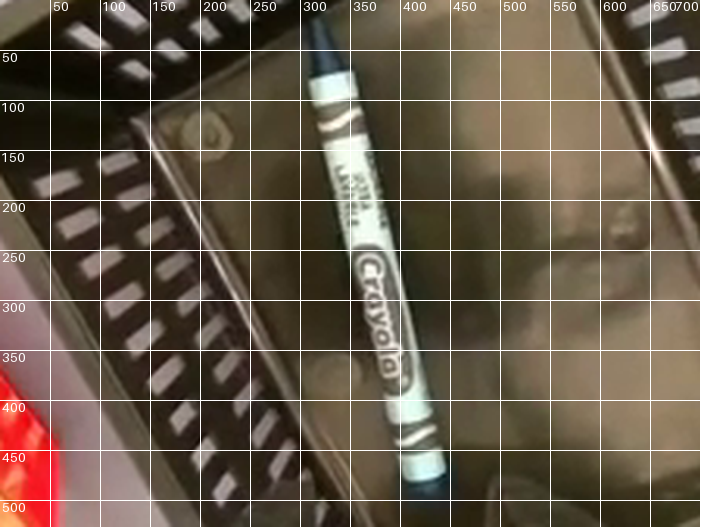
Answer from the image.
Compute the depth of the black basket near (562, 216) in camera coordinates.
I'd estimate 19.3 cm.
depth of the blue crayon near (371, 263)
It's roughly 18.6 cm from the lens.
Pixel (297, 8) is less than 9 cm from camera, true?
no
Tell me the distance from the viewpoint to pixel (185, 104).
It's 18.9 cm away.
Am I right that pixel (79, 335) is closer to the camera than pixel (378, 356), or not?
yes
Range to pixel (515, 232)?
Pixel (515, 232) sits about 19.4 cm away.
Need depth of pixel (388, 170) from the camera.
19.2 cm, roughly.
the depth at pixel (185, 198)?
Roughly 19.2 cm.
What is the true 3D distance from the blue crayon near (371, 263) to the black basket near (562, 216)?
Approximately 3.7 cm.
